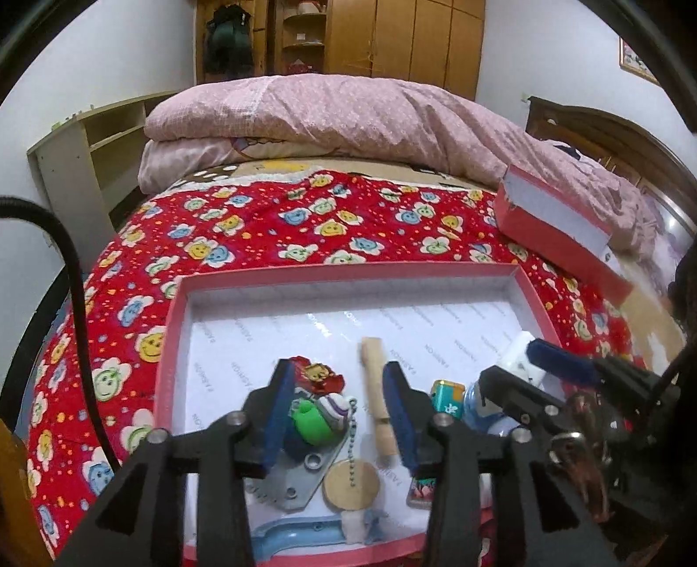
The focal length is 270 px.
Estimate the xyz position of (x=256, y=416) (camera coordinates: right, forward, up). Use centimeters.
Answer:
(-2.9, 7.5, -4.2)

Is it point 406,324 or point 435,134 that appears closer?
point 406,324

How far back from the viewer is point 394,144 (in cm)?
55.3

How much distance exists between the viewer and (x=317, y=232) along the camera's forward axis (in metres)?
0.29

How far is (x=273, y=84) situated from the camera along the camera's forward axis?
1.808ft

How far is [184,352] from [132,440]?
2.95 inches

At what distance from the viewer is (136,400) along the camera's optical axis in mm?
125

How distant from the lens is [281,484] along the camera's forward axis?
11.2cm

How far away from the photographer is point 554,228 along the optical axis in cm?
29.0

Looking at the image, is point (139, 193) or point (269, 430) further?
point (139, 193)

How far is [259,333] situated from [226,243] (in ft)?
0.48

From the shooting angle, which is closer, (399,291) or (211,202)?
(399,291)

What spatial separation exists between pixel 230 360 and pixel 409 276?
0.462 feet

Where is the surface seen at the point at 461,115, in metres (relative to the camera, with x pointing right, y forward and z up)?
(0.310, 0.583, 0.461)

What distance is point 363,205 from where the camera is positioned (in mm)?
368

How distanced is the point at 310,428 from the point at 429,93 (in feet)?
2.69

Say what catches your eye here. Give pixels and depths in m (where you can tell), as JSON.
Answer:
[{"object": "green battery", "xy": [448, 396], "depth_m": 0.152}, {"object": "wooden block", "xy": [378, 400]}, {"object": "white charger", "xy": [521, 363], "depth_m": 0.159}, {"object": "keychain", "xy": [309, 422], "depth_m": 0.121}, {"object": "wooden disc", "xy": [349, 490], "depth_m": 0.111}, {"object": "red-rimmed tray", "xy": [171, 350], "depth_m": 0.132}]

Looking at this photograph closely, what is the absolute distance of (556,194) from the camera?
38.3 centimetres
